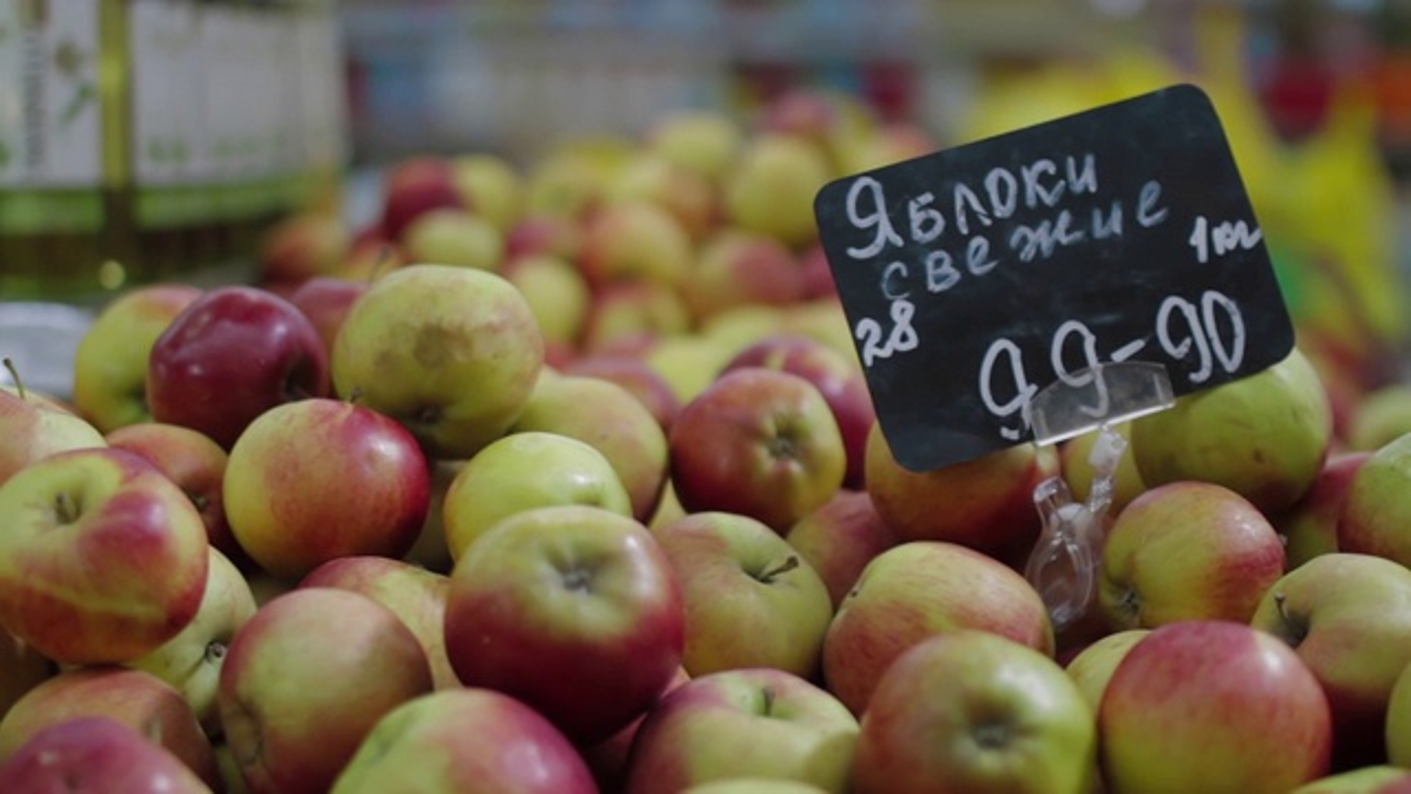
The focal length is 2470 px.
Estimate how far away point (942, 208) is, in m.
0.724
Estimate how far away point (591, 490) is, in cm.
68.9
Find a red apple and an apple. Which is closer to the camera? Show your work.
Red apple: pixel (567, 616), depth ≈ 59.3 cm
Apple: pixel (924, 612), depth ≈ 66.0 cm
Compare the depths: 59.3 < 66.0
Closer: red apple
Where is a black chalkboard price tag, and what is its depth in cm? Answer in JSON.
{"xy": [1048, 270], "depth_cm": 72.8}
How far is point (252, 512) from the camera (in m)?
0.686
